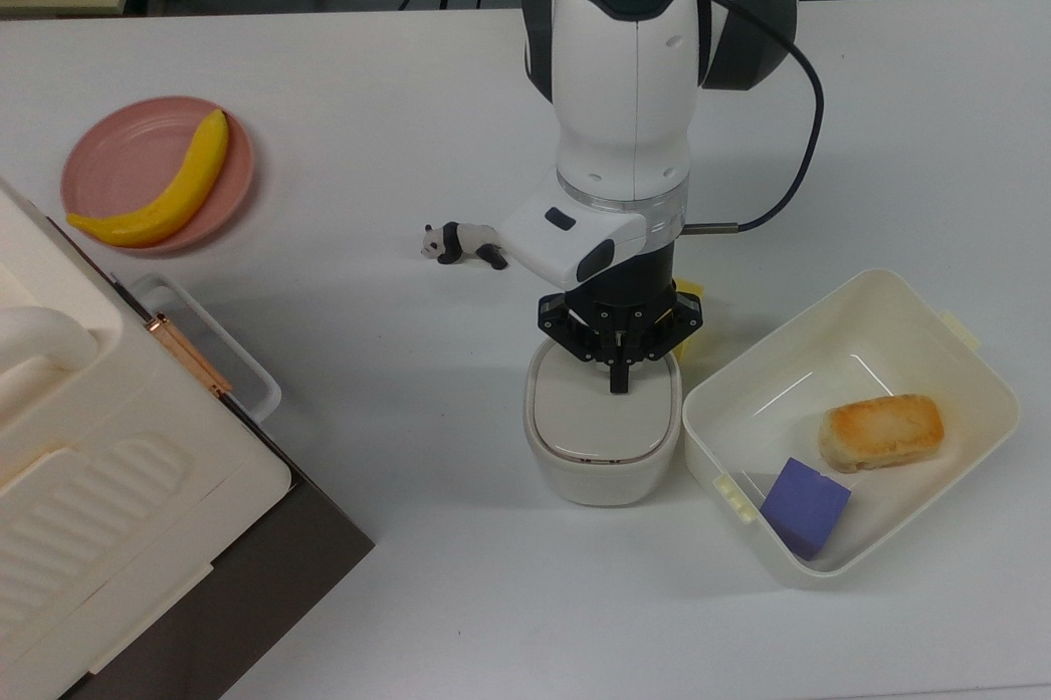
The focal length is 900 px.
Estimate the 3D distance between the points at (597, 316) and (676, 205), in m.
0.124
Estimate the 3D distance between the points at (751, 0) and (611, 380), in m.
0.313
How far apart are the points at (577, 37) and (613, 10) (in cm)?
2.6
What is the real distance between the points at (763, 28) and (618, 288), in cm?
19.5
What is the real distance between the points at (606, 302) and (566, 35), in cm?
19.9
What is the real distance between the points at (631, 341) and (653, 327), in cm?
3.3
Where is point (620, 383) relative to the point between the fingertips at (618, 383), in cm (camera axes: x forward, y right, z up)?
-1.7, 0.2, 0.1
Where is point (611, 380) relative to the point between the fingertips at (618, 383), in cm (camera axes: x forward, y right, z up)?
-2.1, -0.5, 0.4
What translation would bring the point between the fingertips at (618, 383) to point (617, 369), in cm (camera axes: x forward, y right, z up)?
-2.4, 0.0, 1.3
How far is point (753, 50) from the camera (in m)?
0.582
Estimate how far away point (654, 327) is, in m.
0.716
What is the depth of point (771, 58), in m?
0.596
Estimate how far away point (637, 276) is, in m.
0.614
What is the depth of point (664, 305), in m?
0.671
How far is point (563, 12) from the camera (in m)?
0.489
